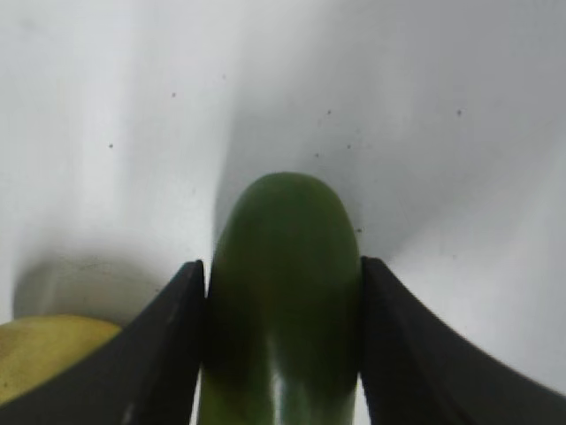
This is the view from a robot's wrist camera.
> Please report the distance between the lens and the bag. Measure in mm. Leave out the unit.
Not in the image
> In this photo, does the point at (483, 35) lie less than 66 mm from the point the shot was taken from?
No
